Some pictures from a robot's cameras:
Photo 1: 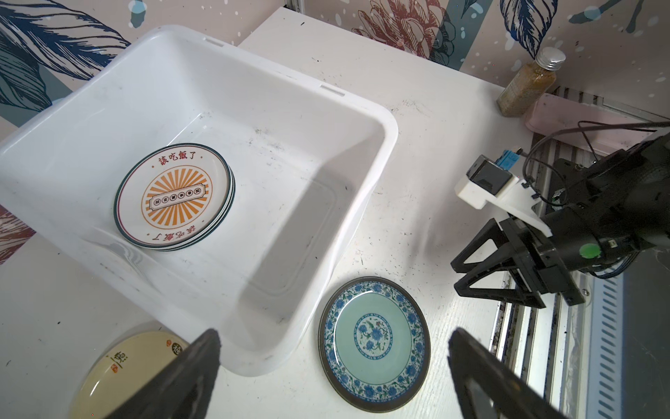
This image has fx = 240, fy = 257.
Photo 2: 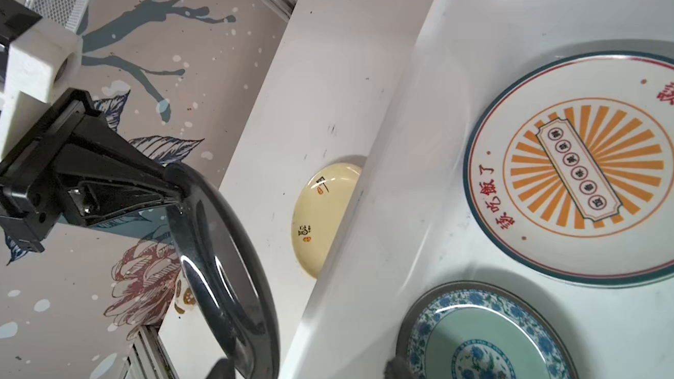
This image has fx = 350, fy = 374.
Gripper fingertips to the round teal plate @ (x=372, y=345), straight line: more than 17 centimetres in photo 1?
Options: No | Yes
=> Yes
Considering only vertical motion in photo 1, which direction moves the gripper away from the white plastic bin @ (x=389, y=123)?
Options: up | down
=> down
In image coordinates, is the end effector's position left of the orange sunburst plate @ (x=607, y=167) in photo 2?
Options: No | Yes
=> Yes
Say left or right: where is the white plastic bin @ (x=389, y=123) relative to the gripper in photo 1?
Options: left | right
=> right
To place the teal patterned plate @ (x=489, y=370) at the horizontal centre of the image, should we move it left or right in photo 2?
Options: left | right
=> left
